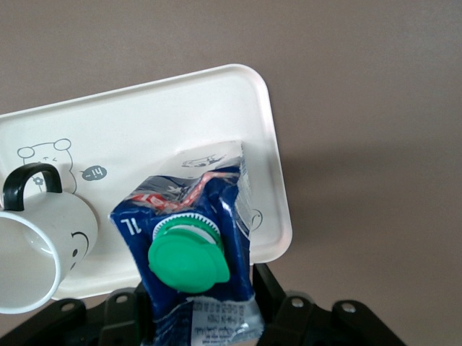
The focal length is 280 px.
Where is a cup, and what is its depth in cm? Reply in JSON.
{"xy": [48, 228], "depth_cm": 23.9}
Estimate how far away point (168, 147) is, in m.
0.303
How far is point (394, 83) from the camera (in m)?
0.294
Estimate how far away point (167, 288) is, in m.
0.123
